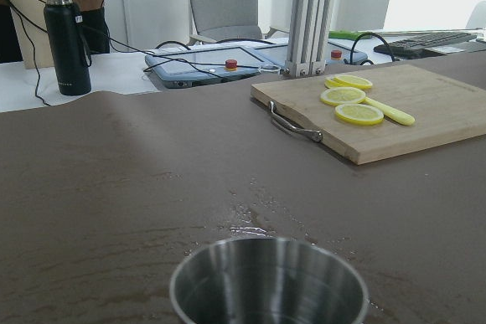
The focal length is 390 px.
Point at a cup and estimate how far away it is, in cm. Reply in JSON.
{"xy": [270, 307], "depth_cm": 20.1}
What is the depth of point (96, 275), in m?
0.276
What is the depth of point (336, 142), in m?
0.436
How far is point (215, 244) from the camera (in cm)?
19.8
